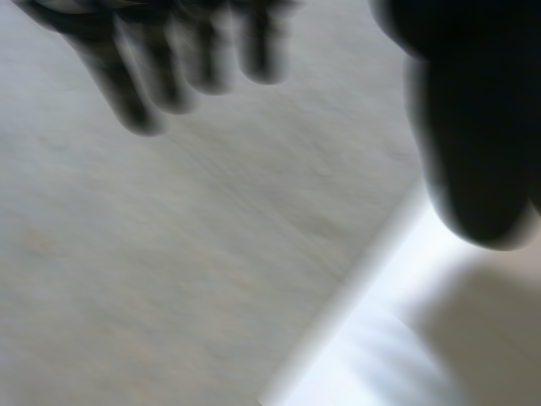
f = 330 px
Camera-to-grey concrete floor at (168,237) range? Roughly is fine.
~19 inches

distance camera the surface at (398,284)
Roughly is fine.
~15 inches

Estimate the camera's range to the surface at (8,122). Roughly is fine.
~19 inches

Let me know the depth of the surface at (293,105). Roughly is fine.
~21 inches

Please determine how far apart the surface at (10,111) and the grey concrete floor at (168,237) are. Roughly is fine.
~12 inches

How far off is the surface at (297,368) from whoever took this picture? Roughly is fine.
~19 inches

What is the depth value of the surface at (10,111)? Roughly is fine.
~19 inches

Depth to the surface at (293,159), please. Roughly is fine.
~21 inches

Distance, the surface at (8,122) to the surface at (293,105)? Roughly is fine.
~17 inches

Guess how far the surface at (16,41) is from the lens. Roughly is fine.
~20 inches

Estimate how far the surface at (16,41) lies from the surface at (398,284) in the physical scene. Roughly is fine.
~26 inches

